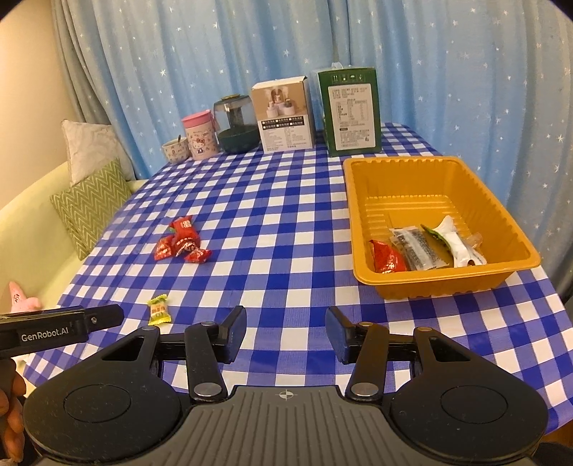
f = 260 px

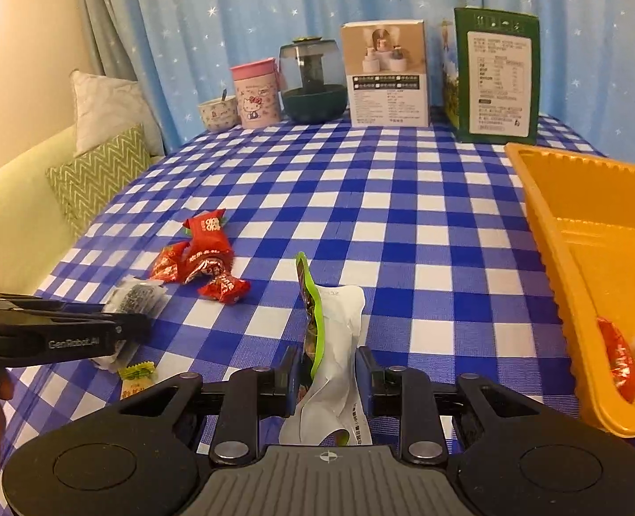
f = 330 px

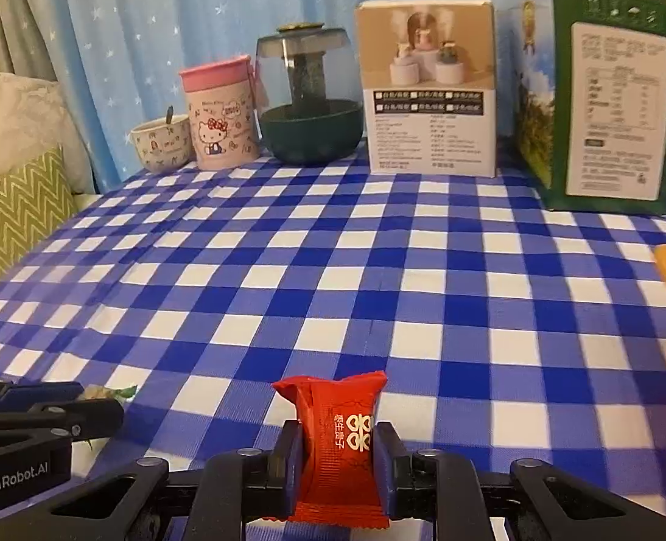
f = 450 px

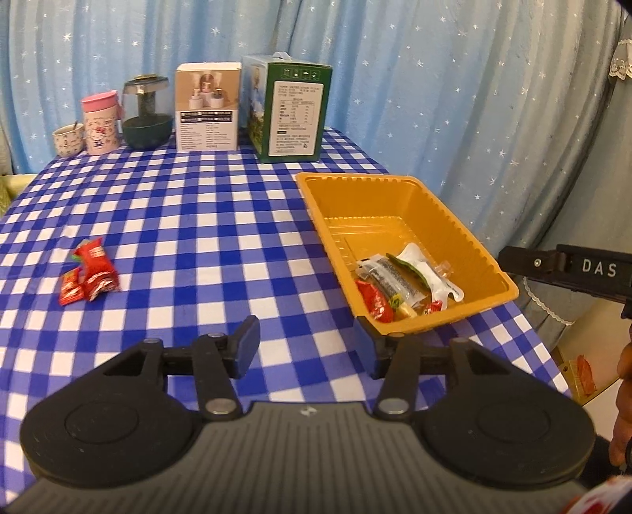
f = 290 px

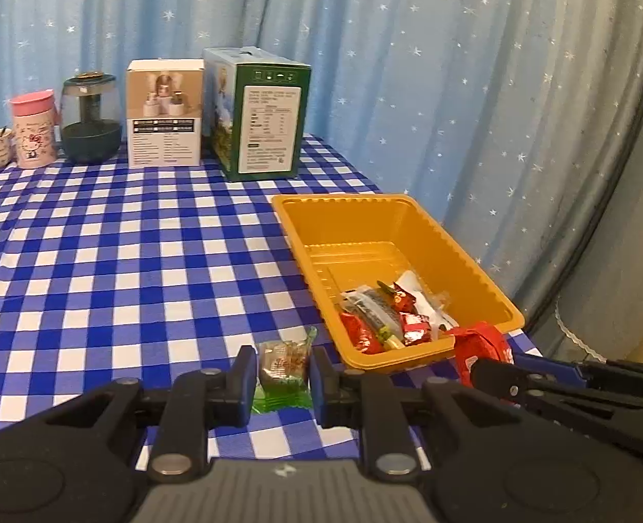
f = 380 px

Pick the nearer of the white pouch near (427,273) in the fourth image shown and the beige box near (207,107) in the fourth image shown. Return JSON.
{"value": "white pouch"}
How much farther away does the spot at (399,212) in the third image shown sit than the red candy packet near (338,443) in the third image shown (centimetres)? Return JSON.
{"value_cm": 25.4}
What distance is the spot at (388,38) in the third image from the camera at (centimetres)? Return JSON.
{"value_cm": 40.0}
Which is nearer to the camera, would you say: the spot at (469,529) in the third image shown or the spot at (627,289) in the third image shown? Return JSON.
{"value": "spot at (469,529) in the third image shown"}
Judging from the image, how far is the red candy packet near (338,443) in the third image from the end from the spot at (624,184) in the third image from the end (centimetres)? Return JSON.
{"value_cm": 34.8}
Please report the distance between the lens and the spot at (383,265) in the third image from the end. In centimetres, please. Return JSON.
{"value_cm": 31.6}
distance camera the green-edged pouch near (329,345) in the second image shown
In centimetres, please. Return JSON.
{"value_cm": 13.3}
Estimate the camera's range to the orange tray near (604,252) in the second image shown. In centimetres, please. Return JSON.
{"value_cm": 21.7}
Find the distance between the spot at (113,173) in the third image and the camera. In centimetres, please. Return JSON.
{"value_cm": 119.0}
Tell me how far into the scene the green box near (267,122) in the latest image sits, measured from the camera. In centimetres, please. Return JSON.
{"value_cm": 58.0}
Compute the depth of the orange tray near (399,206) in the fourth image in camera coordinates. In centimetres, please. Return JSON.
{"value_cm": 46.8}
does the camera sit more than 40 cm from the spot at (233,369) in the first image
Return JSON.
{"value": false}
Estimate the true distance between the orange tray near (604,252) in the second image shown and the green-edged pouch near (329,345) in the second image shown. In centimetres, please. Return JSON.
{"value_cm": 27.2}
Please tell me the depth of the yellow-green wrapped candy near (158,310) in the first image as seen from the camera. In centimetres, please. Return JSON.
{"value_cm": 30.8}
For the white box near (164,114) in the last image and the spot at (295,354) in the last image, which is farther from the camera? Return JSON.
{"value": "white box near (164,114) in the last image"}
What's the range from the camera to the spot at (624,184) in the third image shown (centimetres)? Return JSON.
{"value_cm": 33.4}
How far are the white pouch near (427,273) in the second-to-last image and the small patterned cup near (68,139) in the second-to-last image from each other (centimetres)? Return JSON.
{"value_cm": 77.4}
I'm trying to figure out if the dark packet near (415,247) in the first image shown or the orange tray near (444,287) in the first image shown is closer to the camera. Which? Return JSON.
{"value": "orange tray"}
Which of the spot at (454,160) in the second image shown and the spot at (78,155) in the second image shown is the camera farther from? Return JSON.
{"value": "spot at (78,155) in the second image shown"}
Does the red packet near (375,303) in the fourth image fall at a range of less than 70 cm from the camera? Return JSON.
{"value": true}
